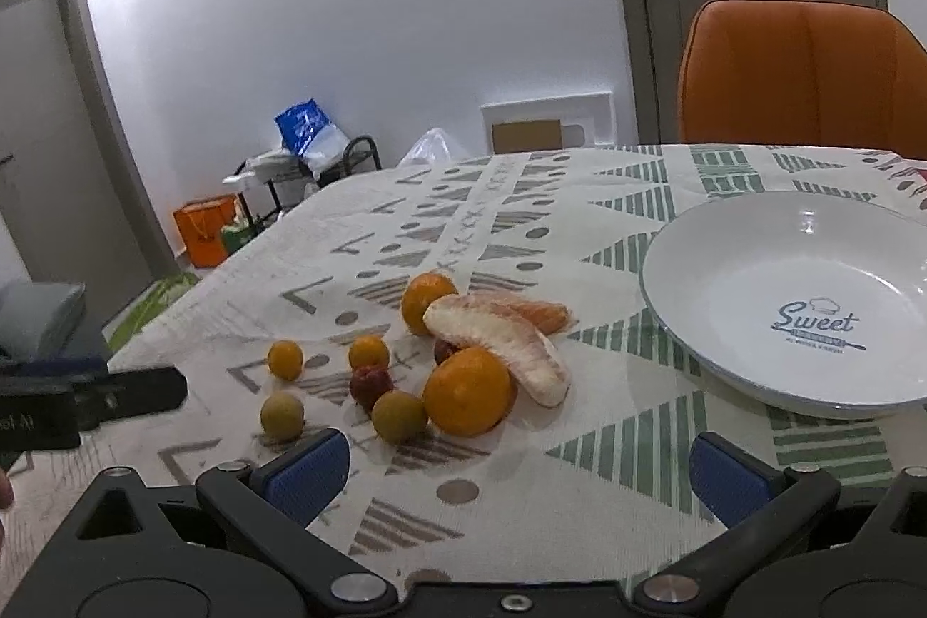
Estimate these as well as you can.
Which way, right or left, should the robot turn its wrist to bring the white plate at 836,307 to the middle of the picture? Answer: right
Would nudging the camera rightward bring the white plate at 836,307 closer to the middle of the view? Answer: yes
